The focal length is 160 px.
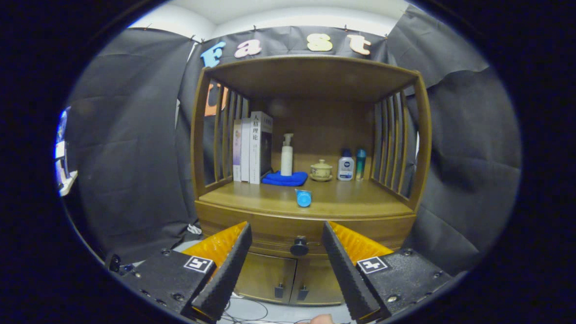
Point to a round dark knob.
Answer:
(298, 247)

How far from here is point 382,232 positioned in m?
0.26

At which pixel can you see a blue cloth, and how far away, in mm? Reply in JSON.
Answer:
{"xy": [284, 179], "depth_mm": 505}

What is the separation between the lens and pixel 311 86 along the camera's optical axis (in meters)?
0.44

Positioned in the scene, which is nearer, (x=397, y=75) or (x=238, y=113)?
(x=397, y=75)

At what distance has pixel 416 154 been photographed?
0.75 meters

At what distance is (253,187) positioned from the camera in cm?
46.1

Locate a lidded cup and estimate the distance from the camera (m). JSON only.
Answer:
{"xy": [320, 170], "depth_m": 0.540}

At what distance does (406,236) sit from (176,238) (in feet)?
4.41

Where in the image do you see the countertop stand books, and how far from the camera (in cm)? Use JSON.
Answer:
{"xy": [252, 148], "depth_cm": 48.8}

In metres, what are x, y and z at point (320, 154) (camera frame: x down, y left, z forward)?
(-0.034, -0.129, 0.609)

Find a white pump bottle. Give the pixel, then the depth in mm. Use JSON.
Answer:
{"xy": [287, 155], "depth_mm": 583}

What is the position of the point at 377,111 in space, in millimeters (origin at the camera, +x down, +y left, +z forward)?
(-232, -351, 518)

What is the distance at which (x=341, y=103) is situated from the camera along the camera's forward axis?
56.7 cm

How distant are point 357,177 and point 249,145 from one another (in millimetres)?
428

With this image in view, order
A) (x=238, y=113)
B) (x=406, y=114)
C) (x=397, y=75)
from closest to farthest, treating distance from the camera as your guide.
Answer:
(x=397, y=75) → (x=406, y=114) → (x=238, y=113)

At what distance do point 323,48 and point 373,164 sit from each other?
1064 mm

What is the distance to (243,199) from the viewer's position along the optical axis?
36.0 centimetres

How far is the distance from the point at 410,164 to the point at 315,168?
2.367 feet

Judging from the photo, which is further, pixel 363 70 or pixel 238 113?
pixel 238 113

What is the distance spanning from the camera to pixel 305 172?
0.63 m

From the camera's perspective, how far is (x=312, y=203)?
35.6cm

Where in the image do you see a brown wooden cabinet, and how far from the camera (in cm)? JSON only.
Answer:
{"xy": [310, 213], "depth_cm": 30.2}
